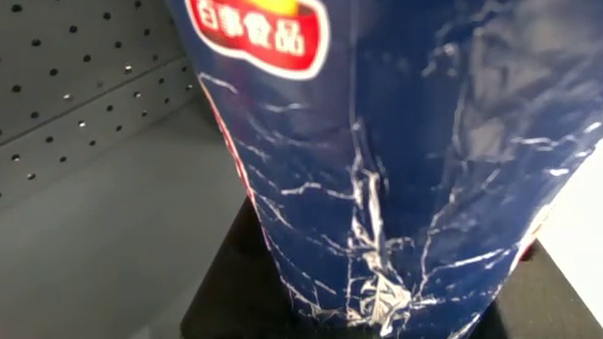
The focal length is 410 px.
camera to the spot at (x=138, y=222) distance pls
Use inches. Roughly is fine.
13 inches.
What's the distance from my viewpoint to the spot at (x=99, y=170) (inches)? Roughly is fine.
Around 14 inches.
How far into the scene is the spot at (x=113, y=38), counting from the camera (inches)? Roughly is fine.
It's about 12 inches away.
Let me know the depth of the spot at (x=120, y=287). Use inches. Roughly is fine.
Approximately 12 inches.
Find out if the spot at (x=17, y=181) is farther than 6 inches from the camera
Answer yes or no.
yes
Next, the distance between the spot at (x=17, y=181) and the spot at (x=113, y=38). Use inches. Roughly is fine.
Around 5 inches, point to point.
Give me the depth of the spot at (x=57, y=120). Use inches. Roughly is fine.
13 inches or so.
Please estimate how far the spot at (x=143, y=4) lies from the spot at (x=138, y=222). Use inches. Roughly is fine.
Looks like 7 inches.
